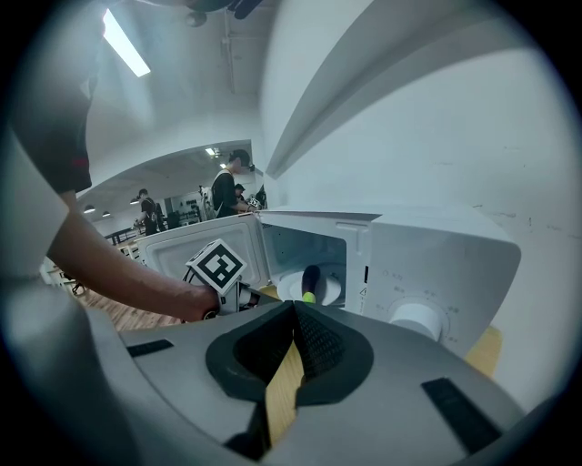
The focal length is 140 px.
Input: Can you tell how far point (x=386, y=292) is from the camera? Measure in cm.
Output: 9.2 centimeters.
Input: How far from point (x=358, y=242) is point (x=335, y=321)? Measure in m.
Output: 0.092 meters.
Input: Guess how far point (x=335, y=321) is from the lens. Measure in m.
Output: 0.073 meters.
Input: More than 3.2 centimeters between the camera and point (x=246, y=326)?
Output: Yep.
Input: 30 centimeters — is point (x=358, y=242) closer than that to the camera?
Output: Yep.
